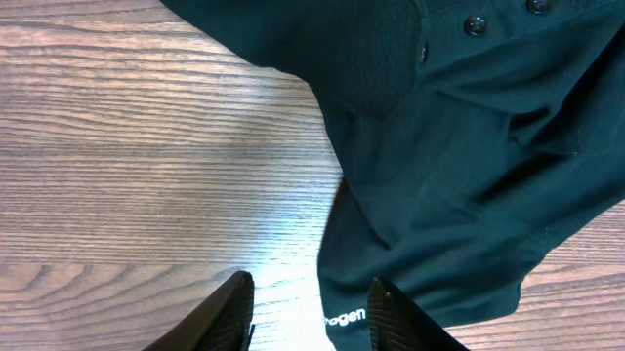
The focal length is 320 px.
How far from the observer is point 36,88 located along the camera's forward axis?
0.636ft

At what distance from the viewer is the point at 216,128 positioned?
0.669ft

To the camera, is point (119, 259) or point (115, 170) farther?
point (119, 259)

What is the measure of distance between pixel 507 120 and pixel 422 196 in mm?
69

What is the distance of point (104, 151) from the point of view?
0.21 metres

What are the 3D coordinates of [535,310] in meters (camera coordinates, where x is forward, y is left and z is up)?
(0.252, -0.178, -0.108)

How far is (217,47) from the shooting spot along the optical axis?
0.19 m

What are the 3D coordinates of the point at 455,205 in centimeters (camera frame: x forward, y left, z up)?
(21.4, -9.6, -2.0)

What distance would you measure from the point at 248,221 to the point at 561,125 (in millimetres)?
203

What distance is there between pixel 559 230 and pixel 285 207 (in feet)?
0.60

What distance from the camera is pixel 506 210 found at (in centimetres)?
20.9

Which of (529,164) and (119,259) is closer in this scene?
(529,164)

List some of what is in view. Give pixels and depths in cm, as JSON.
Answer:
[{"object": "lettered hem", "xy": [345, 316], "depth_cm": 23.7}]

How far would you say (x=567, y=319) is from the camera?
255 mm

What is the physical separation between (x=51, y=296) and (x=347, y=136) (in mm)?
252

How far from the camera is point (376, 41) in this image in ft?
0.46

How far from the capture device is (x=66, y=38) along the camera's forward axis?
0.610 feet

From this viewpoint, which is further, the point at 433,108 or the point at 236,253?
the point at 236,253
